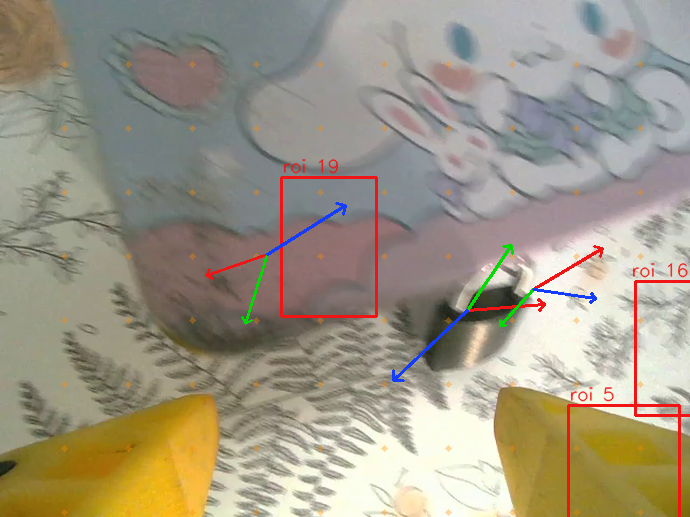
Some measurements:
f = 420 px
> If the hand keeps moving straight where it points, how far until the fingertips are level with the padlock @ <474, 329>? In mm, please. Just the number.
43
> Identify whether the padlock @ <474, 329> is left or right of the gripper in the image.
right
